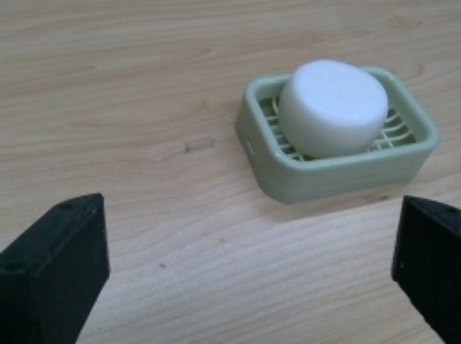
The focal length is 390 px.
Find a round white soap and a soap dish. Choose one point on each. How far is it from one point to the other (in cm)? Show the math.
Round white soap: pixel (332, 97), depth ≈ 23.5 cm
Soap dish: pixel (298, 178), depth ≈ 23.4 cm
Offset across the image ≈ 5.3 cm
Depth offset = 23.5 - 23.4 = 0.1 cm
Total distance = √(offset across the image² + depth offset²) = √(5.3² + 0.1²) = 5.3 cm
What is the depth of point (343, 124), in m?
0.228
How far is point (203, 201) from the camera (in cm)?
24.6
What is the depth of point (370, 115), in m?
0.232
